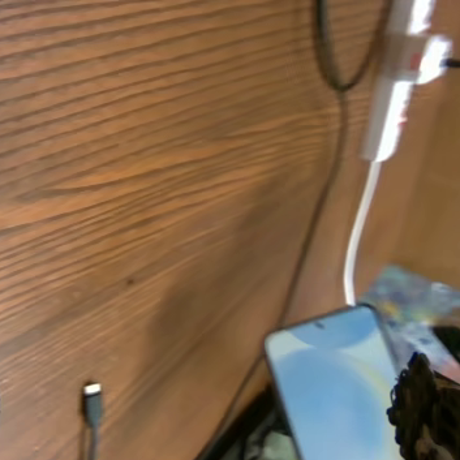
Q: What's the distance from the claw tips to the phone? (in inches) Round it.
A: About 8 inches.
